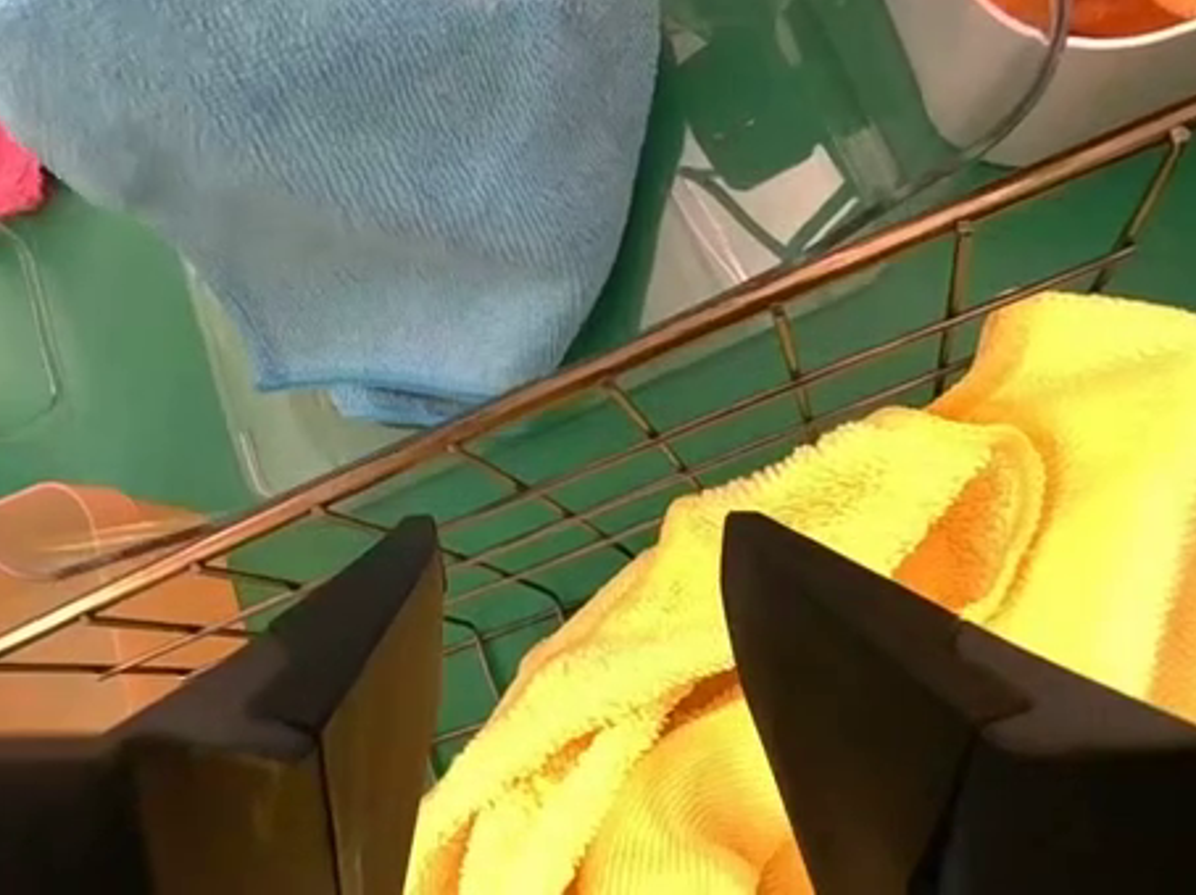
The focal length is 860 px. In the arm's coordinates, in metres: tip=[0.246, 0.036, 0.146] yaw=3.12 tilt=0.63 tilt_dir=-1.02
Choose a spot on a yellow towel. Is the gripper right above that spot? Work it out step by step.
Yellow towel: pixel (1047, 498)
Going straight down, the gripper lands at: (697, 560)
Error right in the image ≈ 0.066 m
Error up in the image ≈ 0.011 m
Image right, in the arm's axes = (cos(yaw), sin(yaw)) = (cos(3.12), sin(3.12)) = (-1.000, 0.022)
Image up, in the arm's axes = (-sin(yaw), cos(yaw)) = (-0.022, -1.000)
Move = error right · image right + error up · image up = 0.066 · (-1.000, 0.022) + 0.011 · (-0.022, -1.000) = (-0.066, -0.010) m
Target = tip + move = (0.246, 0.036) + (-0.066, -0.010) = (0.180, 0.026) m
Length of the move = √((-0.066)² + (-0.010)²) = 0.067 m
Lined up (within 0.02 m)? 0.067 ≥ 0.02, so no
